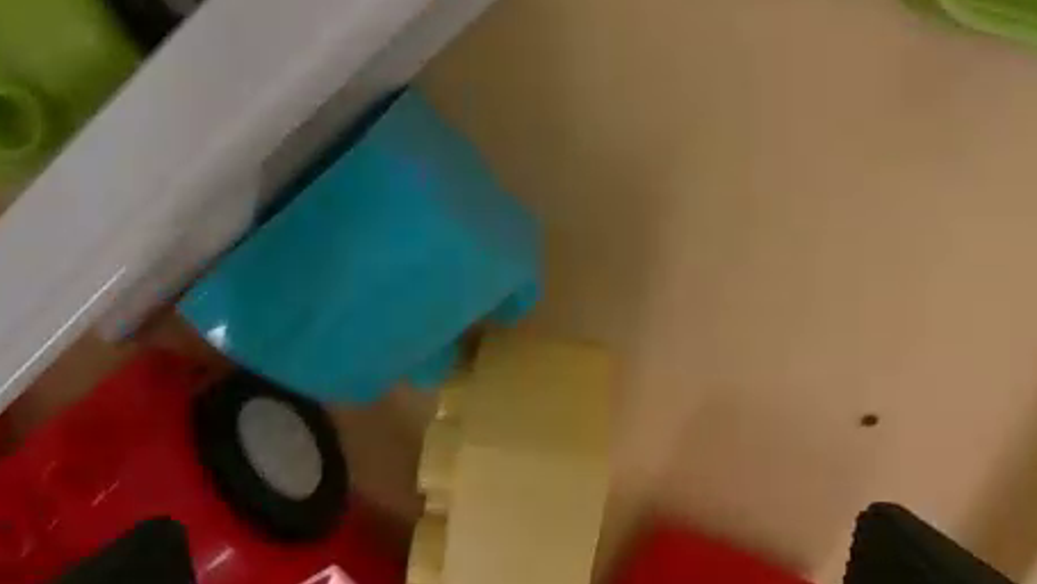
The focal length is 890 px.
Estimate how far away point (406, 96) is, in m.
0.108
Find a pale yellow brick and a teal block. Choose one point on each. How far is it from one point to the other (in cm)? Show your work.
Pale yellow brick: pixel (534, 528), depth ≈ 11.0 cm
Teal block: pixel (368, 254), depth ≈ 10.6 cm
Difference in the image plane ≈ 3.9 cm
Depth difference = 11.0 - 10.6 = 0.4 cm
Straight-line distance = sqrt(difference in the image plane^2 + depth difference^2) = sqrt(3.9^2 + 0.4^2) = 3.9 cm
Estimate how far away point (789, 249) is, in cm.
13.5
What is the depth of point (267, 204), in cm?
11.0
